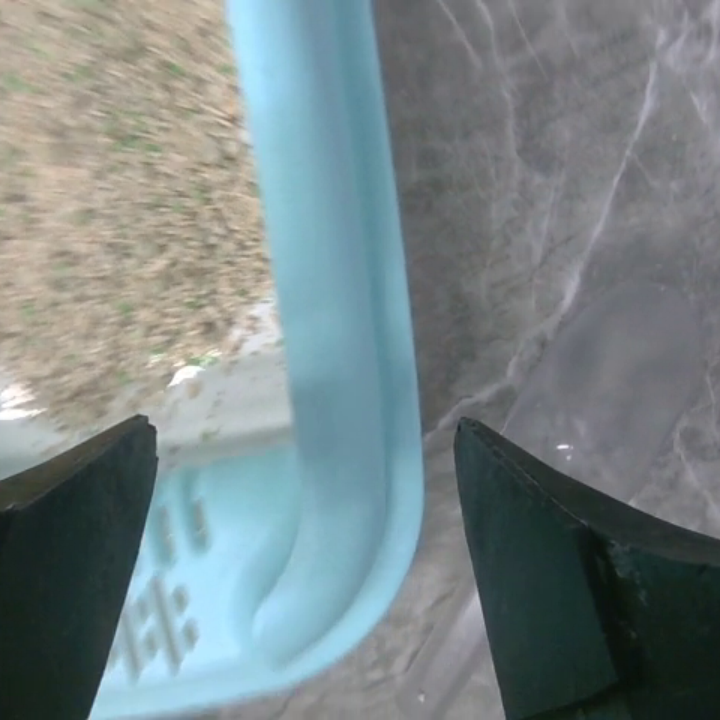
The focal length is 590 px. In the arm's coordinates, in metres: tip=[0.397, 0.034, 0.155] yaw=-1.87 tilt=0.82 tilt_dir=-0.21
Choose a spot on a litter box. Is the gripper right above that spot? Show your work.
Litter box: at (278, 546)
Going straight down, the gripper lands at: (317, 413)
Offset right in the image ≈ -0.013 m
Offset up in the image ≈ -0.043 m
Image right, in the arm's axes = (cos(yaw), sin(yaw)) = (cos(-1.87), sin(-1.87)) = (-0.295, -0.956)
Image up, in the arm's axes = (-sin(yaw), cos(yaw)) = (0.956, -0.295)
Move = offset right × image right + offset up × image up = -0.013 × (-0.295, -0.956) + (-0.043) × (0.956, -0.295) = (-0.037, 0.025) m
Target = tip + move = (0.397, 0.034) + (-0.037, 0.025) = (0.360, 0.059) m
Distance to move = √((-0.037)² + 0.025²) = 0.045 m
Lined up (within 0.02 m)? 0.045 ≥ 0.02, so no
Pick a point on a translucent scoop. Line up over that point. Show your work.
Translucent scoop: at (599, 408)
Going straight down, the gripper lands at: (317, 413)
Offset right in the image ≈ 0.125 m
Offset up in the image ≈ -0.014 m
Image right, in the arm's axes = (cos(yaw), sin(yaw)) = (cos(-1.87), sin(-1.87)) = (-0.295, -0.956)
Image up, in the arm's axes = (-sin(yaw), cos(yaw)) = (0.956, -0.295)
Move = offset right × image right + offset up × image up = 0.125 × (-0.295, -0.956) + (-0.014) × (0.956, -0.295) = (-0.050, -0.115) m
Target = tip + move = (0.397, 0.034) + (-0.050, -0.115) = (0.347, -0.081) m
Distance to move = √((-0.050)² + (-0.115)²) = 0.125 m
Lined up before moving (within 0.02 m)? 0.125 ≥ 0.02, so no
